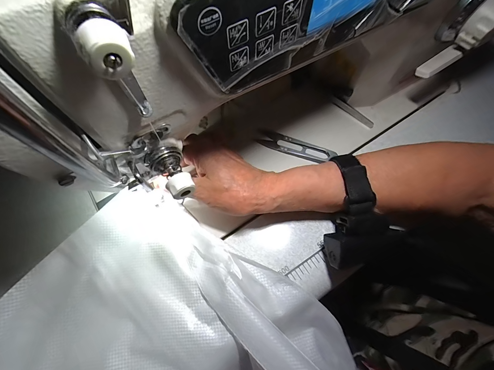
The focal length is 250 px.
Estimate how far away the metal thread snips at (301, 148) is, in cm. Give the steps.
Endpoints: (258, 130), (336, 156)
Actual span ≈ 10.0 cm
Span in the image = √((336 − 258)² + (156 − 130)²) = 82 px
Distance from the camera = focal length × actual span ÷ span in the image = 250 × 10.0 ÷ 82 = 30.5 cm
